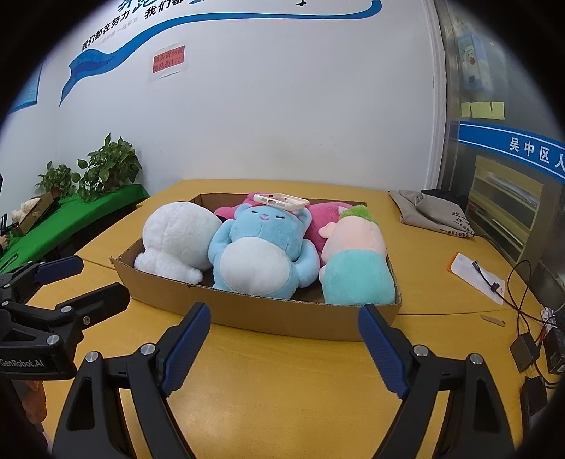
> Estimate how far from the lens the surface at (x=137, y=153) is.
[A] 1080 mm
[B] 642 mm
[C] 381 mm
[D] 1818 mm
[A] 1080 mm
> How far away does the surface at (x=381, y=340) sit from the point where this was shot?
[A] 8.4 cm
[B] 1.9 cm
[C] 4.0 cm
[A] 8.4 cm
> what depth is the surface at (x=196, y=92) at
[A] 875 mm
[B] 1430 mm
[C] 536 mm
[A] 875 mm
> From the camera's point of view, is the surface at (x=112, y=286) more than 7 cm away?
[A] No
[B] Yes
[B] Yes
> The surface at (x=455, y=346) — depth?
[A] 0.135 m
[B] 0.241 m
[B] 0.241 m
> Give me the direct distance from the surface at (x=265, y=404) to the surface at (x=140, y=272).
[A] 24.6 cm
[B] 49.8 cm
[A] 24.6 cm
